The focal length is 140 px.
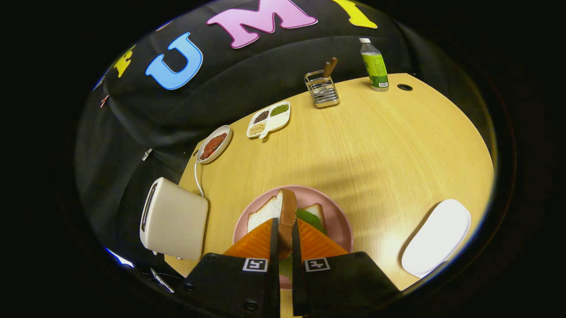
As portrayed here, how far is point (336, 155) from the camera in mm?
268

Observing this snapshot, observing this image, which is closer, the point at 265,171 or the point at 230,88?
the point at 265,171

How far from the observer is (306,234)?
110 millimetres

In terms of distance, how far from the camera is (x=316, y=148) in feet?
0.989

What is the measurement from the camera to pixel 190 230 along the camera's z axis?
0.248 m

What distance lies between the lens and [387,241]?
0.449 ft

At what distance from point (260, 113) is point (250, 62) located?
0.855ft

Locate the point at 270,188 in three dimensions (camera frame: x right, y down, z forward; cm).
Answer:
(-3.5, 5.5, 29.1)

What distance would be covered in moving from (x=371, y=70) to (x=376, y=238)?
1.475 ft

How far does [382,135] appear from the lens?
24.2 centimetres

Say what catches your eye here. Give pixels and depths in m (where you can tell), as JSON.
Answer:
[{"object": "green-labelled bottle", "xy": [374, 66]}, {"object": "wooden table", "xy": [376, 145], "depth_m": 0.237}, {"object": "white tray", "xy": [437, 238]}, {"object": "pink plate", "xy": [340, 216], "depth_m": 0.180}, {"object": "cream toaster", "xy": [175, 218], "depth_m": 0.227}]

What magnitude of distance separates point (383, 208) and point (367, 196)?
35 mm

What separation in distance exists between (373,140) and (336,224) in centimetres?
19.4

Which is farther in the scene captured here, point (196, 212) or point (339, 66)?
point (339, 66)

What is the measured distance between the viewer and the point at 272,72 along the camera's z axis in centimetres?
46.2

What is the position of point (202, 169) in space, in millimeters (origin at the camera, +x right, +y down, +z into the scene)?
(-332, 22, 497)

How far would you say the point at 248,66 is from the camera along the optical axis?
42.7 cm

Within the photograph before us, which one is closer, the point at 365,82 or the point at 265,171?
the point at 265,171
